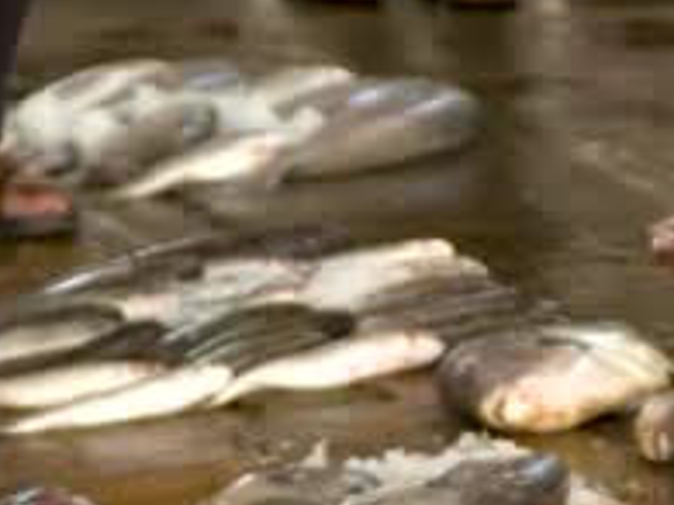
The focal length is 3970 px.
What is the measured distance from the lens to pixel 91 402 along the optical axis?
5.57 meters

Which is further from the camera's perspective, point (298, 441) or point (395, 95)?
point (395, 95)

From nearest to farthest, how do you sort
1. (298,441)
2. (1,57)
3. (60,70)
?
1. (298,441)
2. (1,57)
3. (60,70)

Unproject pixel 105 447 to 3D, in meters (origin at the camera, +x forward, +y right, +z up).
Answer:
(5.47, -0.32, -0.27)

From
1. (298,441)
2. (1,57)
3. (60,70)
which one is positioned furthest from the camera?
(60,70)

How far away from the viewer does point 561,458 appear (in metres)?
5.32

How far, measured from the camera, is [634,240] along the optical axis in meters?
6.70

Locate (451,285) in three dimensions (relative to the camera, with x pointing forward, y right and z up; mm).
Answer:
(6109, 175, -51)

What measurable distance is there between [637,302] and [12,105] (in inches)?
74.5

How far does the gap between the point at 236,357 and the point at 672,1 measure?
382cm

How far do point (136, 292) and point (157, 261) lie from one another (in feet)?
0.51

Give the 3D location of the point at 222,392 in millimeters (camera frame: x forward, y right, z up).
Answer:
(5655, -163, -200)

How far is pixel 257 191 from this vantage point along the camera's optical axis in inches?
283

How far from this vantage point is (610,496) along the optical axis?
518 centimetres

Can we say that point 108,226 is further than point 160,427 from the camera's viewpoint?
Yes

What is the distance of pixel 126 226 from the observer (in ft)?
22.6

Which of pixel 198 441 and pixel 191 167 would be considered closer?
pixel 198 441

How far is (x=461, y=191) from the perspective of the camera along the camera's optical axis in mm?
7127

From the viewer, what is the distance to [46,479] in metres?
5.30

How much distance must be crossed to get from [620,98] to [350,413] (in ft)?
8.28

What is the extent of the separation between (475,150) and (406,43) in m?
1.34

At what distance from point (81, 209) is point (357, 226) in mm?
500

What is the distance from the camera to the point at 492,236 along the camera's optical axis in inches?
266
